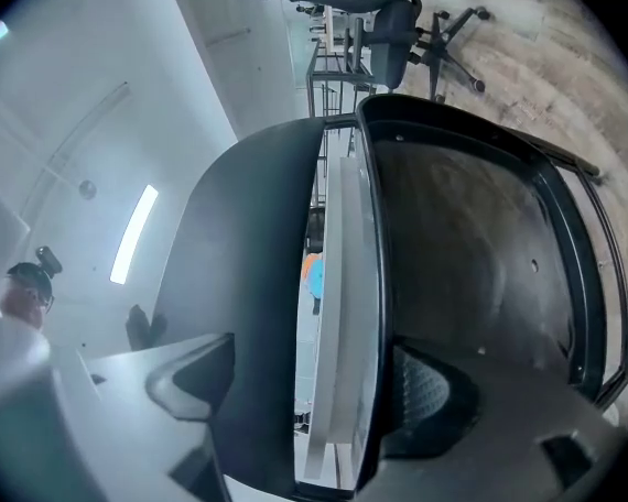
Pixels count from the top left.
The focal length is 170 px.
which is nearer, the surface at (177, 131) or the surface at (152, 303)
Tell me briefly.
The surface at (177, 131), I think.
Give me the direct distance from the surface at (177, 131) to the surface at (192, 137). Give it in m. Tell me briefly.
0.28 m or so.
How far from the camera would you say the surface at (192, 137) is (m)? Answer in a sentence.
The camera is 2.15 m from the surface at (192, 137).
What's the camera depth reading for the surface at (205, 135) (m)? Tell me briefly.
2.19 m or so.
I need the actual distance from the surface at (205, 135) to the surface at (152, 303), not the on-screen one. Give it in m. Tell me briefly.
Roughly 3.36 m.
